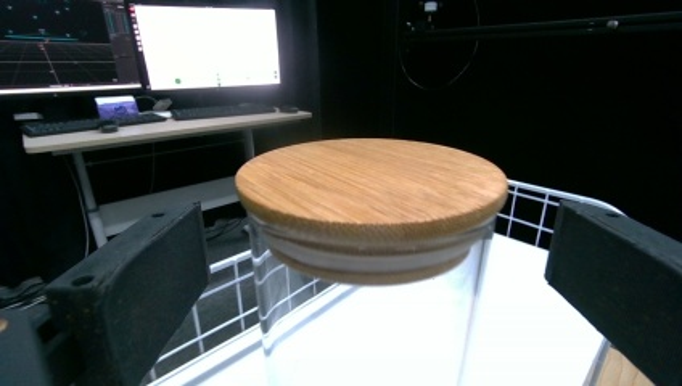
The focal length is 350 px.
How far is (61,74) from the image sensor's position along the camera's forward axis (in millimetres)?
1314

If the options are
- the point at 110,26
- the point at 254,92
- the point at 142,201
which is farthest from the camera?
the point at 254,92

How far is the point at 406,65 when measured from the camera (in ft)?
4.709

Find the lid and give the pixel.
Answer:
(370, 187)

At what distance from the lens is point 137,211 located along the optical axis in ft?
5.041

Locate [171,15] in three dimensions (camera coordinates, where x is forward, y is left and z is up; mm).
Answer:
(1447, 710, 744)

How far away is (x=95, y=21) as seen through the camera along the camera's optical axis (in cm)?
132.8

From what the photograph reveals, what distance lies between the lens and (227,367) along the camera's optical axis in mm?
187

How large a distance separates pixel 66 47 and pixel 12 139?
417 mm

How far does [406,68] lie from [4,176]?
5.437 feet

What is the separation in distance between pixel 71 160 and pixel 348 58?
4.084 feet

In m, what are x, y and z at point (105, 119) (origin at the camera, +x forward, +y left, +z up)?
(1.287, 0.877, 0.274)

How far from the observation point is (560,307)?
0.760 ft

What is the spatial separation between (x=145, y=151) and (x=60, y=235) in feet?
1.681

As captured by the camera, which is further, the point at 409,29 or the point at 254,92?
the point at 254,92

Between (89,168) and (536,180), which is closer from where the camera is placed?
(536,180)

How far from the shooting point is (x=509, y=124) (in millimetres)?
1186

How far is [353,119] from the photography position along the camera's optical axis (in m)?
1.528
